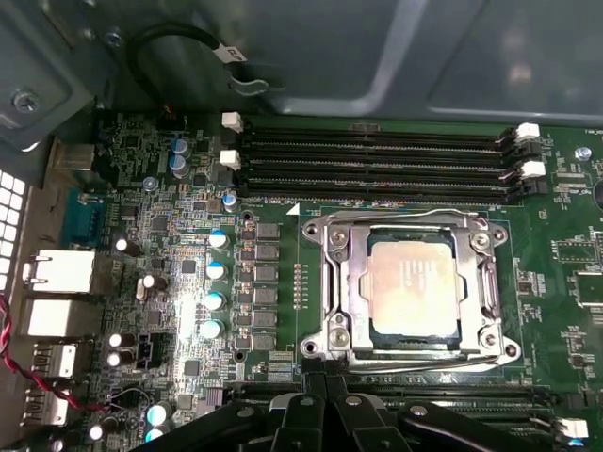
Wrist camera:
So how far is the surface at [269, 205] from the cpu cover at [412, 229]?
7.1 centimeters
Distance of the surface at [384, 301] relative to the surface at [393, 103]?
10.0 centimeters
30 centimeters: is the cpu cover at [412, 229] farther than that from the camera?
No
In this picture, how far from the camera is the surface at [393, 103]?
19.0 centimeters
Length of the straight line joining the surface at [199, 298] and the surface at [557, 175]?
19.6 centimeters
